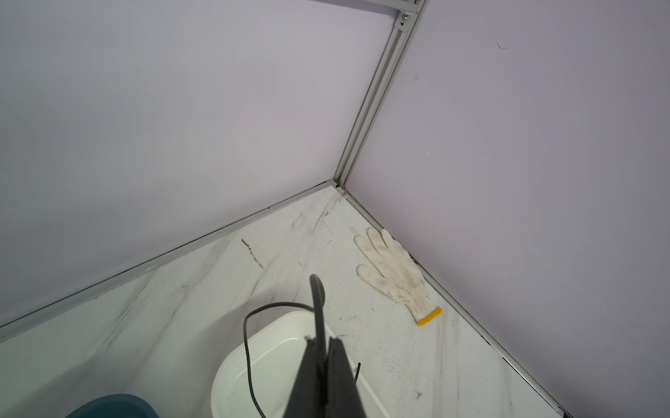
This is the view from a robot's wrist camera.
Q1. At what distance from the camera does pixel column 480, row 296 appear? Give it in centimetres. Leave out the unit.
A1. 57.2

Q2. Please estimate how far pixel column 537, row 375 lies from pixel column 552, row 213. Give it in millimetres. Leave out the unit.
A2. 346

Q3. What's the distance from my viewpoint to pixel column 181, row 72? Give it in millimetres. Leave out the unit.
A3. 271

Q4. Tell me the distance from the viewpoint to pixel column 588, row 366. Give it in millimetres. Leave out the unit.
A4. 478

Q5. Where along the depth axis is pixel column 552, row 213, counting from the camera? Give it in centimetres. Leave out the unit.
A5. 43.5

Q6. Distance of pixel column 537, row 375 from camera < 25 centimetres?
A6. no

